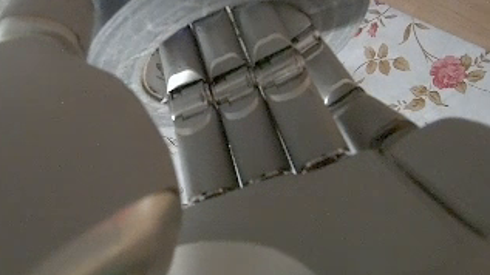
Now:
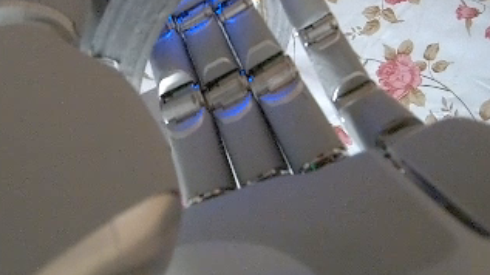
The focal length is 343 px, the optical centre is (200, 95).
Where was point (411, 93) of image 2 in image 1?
hidden
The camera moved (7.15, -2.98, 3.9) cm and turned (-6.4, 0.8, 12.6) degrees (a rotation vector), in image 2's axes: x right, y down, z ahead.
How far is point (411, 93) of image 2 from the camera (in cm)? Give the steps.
Same point in image 1: hidden, so can't triangulate
Depth by eye ≈ 54.0 cm
